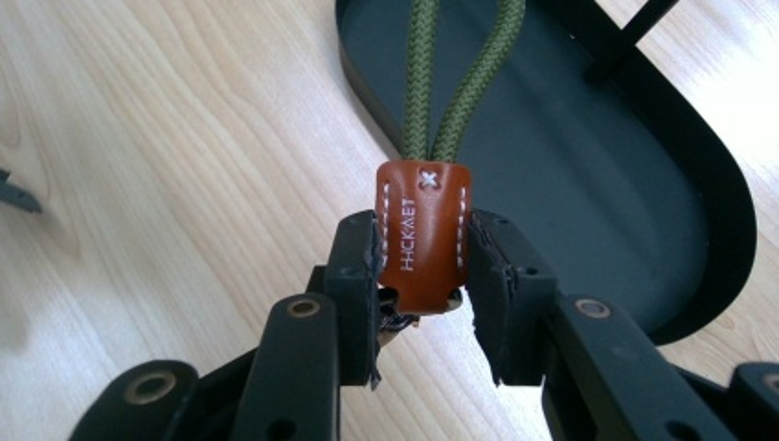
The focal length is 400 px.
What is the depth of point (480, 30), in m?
0.27
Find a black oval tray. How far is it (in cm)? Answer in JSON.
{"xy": [599, 160], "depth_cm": 25.4}
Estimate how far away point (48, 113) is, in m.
0.24
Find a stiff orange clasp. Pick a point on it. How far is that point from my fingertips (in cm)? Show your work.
Where the fingertips would meet: pixel (420, 250), depth ~ 11.2 cm
Stiff orange clasp: pixel (423, 188), depth ~ 9.7 cm
Forward = object depth - fingertip depth = 9.7 - 11.2 = -1.5 cm
Right of the fingertips ~ 0.0 cm
Down from the fingertips ~ -1.6 cm
Straight-line distance = sqrt(forward**2 + right**2 + down**2) = sqrt((-1.5)**2 + 0.0**2 + (-1.6)**2) = 2.2 cm
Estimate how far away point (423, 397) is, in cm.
21.4
